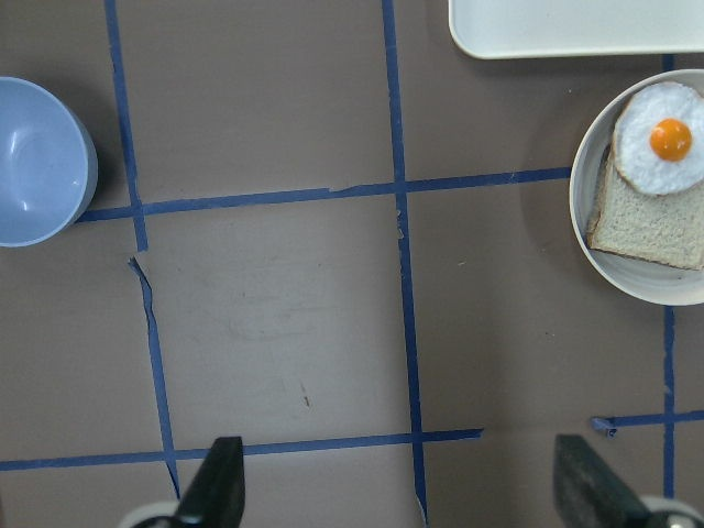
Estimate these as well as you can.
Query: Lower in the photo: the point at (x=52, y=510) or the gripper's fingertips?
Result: the point at (x=52, y=510)
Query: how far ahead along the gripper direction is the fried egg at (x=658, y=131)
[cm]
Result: approx. 27.9 centimetres
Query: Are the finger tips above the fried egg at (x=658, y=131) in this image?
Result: no
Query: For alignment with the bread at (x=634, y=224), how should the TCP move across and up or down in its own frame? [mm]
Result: right 225 millimetres; up 61 millimetres
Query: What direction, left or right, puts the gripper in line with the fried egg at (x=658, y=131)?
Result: right
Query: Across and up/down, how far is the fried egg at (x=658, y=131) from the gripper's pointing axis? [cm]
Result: right 23.6 centimetres; up 13.8 centimetres
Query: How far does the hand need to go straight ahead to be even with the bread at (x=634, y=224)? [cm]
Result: approx. 28.8 centimetres
